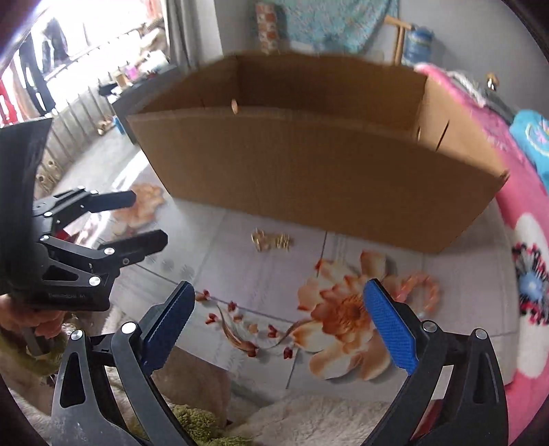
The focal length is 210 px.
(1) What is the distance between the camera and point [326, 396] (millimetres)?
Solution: 128
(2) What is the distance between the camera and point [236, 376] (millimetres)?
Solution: 144
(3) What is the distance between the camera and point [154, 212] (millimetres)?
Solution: 246
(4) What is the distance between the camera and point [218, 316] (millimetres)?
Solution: 173
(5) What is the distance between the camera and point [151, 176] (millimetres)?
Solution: 285
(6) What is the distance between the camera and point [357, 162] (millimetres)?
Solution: 117
